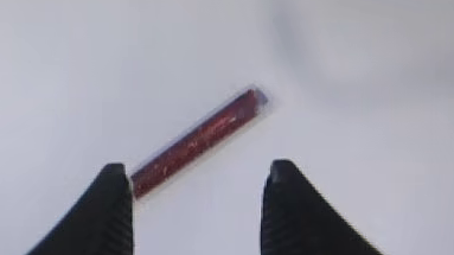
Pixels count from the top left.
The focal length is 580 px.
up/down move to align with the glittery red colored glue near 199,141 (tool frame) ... 3.7 inches down.
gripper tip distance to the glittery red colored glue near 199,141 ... 7.4 inches.
